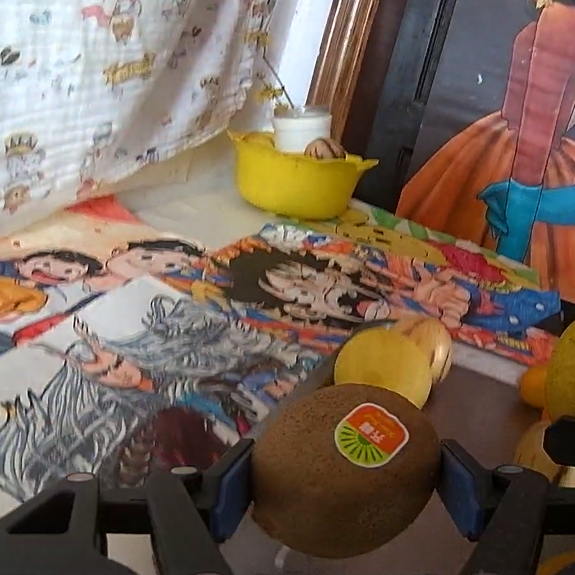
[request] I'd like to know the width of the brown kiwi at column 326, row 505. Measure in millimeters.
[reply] The brown kiwi at column 326, row 505 measures 52 millimeters across.
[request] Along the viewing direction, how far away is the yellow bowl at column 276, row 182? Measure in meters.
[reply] The yellow bowl at column 276, row 182 appears at a camera distance of 0.603 meters.
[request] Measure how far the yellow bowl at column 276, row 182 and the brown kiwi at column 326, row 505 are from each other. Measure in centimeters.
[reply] Going straight from the yellow bowl at column 276, row 182 to the brown kiwi at column 326, row 505 covers 55.2 centimeters.
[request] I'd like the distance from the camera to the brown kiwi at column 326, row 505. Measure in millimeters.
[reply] The distance between the lens and the brown kiwi at column 326, row 505 is 117 millimeters.
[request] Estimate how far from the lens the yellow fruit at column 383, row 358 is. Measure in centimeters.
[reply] The yellow fruit at column 383, row 358 lies at roughly 26.1 centimeters from the camera.
